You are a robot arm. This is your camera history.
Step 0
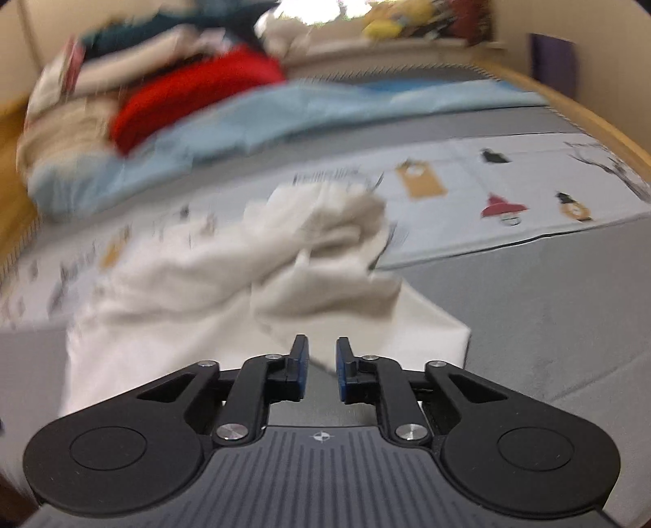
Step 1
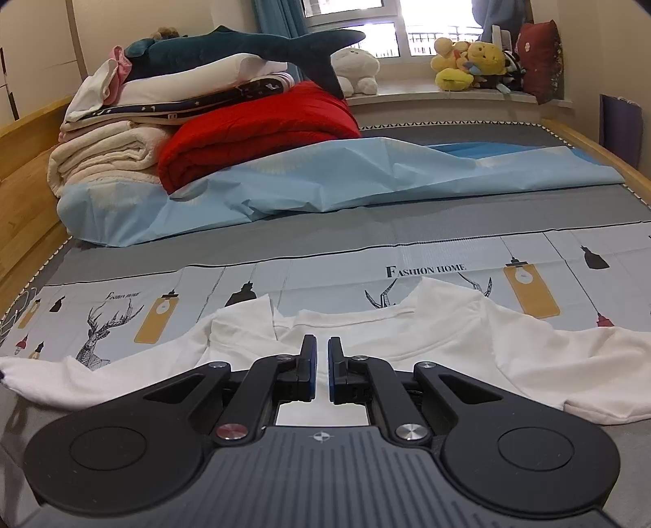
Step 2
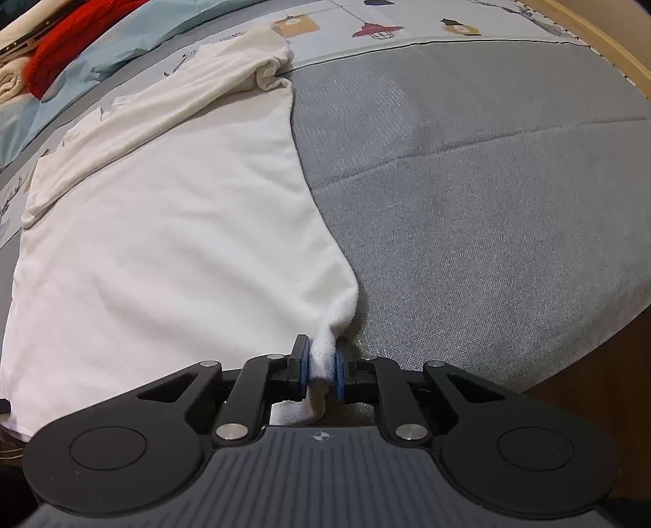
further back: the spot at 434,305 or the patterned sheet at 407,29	the patterned sheet at 407,29
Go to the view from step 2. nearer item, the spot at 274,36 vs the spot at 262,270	the spot at 262,270
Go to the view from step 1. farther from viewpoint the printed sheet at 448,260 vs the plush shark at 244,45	the plush shark
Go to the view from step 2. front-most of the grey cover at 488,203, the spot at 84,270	the grey cover at 488,203
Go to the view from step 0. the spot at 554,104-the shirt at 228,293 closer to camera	the shirt at 228,293
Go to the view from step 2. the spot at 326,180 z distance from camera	9 inches
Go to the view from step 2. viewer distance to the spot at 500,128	9 inches
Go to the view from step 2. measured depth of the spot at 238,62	12 inches
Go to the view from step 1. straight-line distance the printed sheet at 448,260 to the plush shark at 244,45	33 inches
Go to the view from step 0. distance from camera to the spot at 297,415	10 inches
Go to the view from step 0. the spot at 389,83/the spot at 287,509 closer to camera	the spot at 287,509
